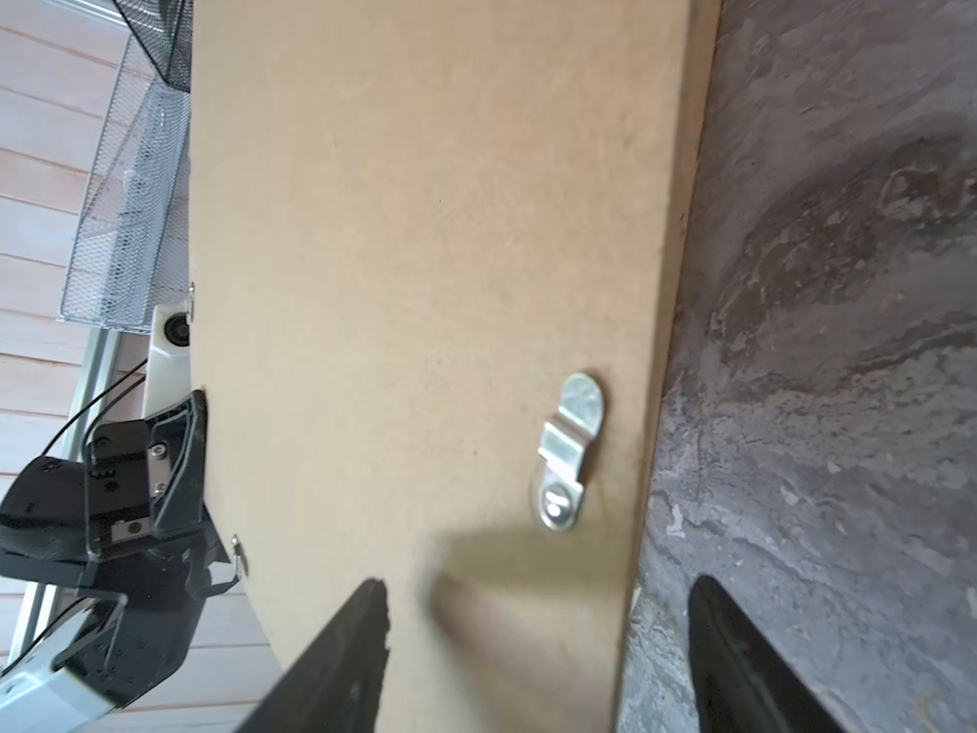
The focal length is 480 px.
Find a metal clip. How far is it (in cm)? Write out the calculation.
Pixel: (575, 425)
Edges: (546, 526), (586, 375)
Apparent span = √((586 - 546)² + (526 - 375)²) = 156 px
True span ≈ 2.4 cm
Depth = focal length · true span / apparent span = 480 · 2.4 / 156 = 7.4 cm
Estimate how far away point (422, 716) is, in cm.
10.2
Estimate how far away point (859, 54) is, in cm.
17.5
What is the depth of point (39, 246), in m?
0.635
